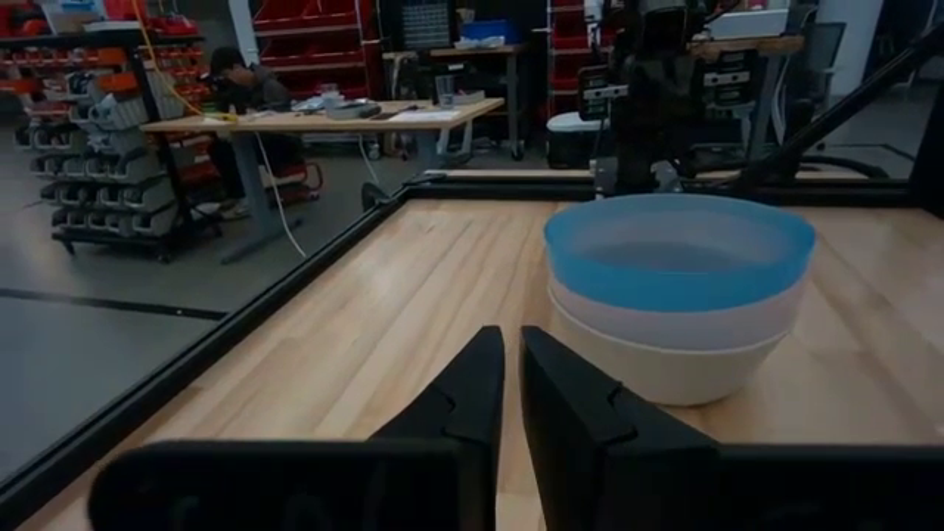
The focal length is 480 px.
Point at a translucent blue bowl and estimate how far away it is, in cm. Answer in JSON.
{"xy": [657, 251], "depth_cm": 39.8}
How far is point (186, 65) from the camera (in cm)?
312.4
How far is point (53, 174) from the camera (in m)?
2.656
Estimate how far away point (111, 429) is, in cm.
32.0
